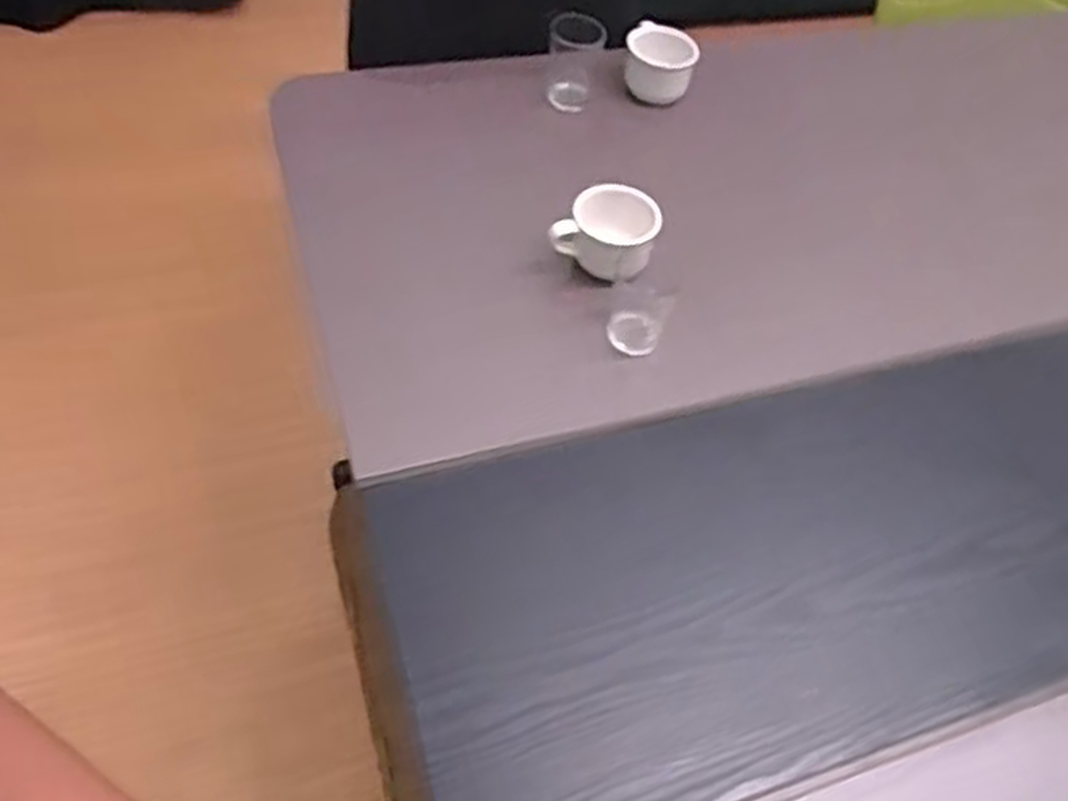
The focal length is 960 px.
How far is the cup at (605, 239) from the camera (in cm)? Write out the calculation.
Edges: (571, 204), (649, 260)
Physical span ≈ 10.2 cm
Span in pixels = sqrt((649 - 571)^2 + (260 - 204)^2) = 96 px
Distance from the camera = focal length * physical span / span in pixels = 960 * 10.2 / 96 = 102.0 cm
